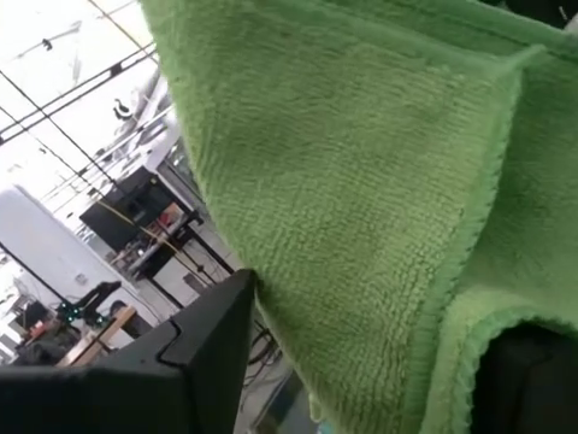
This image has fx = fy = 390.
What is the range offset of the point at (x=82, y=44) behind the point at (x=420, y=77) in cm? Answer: The front-to-back separation from the point at (x=420, y=77) back to the point at (x=82, y=44) is 367.2 cm.
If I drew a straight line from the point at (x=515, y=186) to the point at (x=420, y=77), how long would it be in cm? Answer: Measured in 3D, the distance from the point at (x=515, y=186) to the point at (x=420, y=77) is 3.7 cm.
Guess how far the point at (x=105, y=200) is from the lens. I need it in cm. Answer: Measured from the camera, the point at (x=105, y=200) is 298.2 cm away.
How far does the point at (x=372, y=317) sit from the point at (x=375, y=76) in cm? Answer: The straight-line distance between the point at (x=375, y=76) and the point at (x=372, y=317) is 5.5 cm.
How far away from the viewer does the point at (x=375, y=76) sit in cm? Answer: The distance between the camera and the point at (x=375, y=76) comes out to 9.1 cm.
